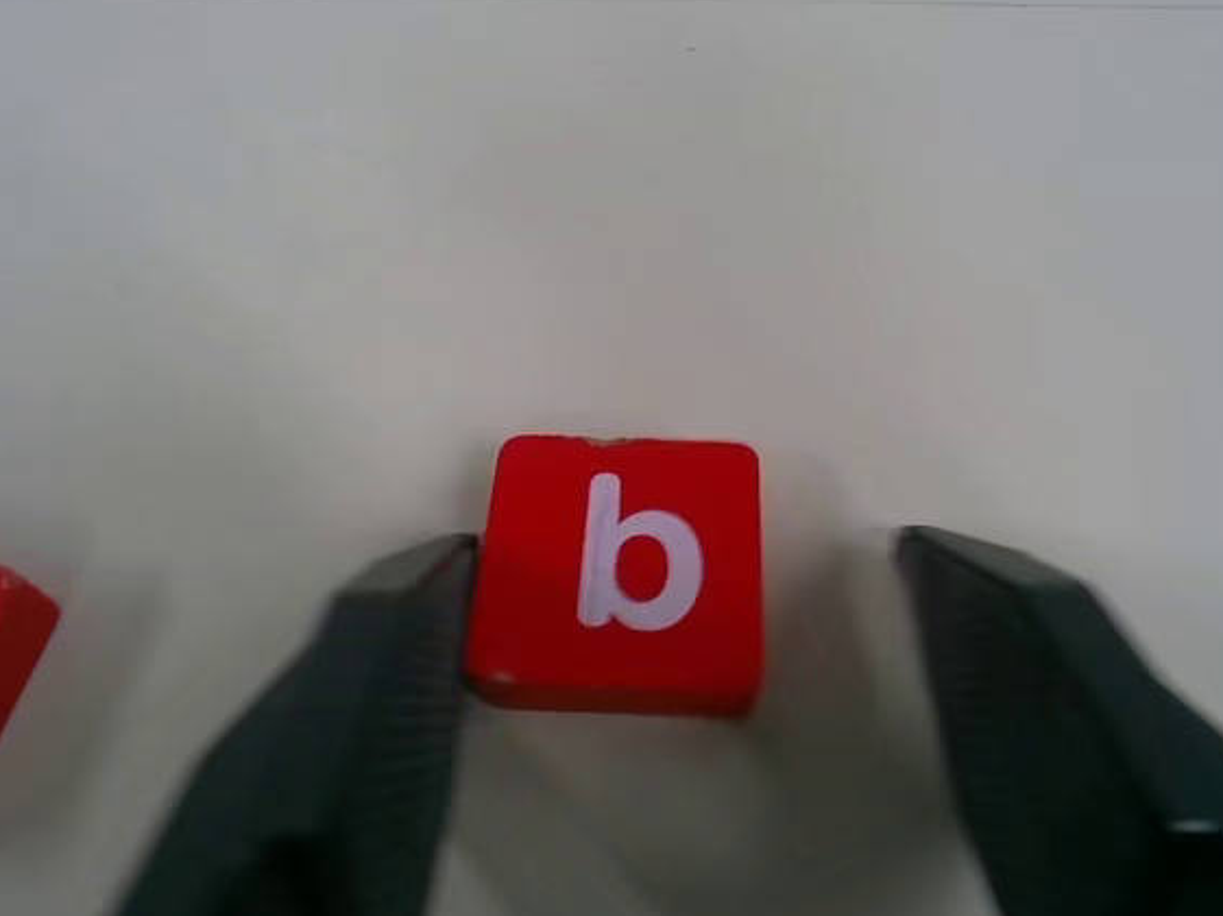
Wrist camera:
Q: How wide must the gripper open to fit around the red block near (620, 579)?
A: My estimate is 3.2cm.
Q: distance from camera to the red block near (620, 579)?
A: Somewhere near 9.8cm.
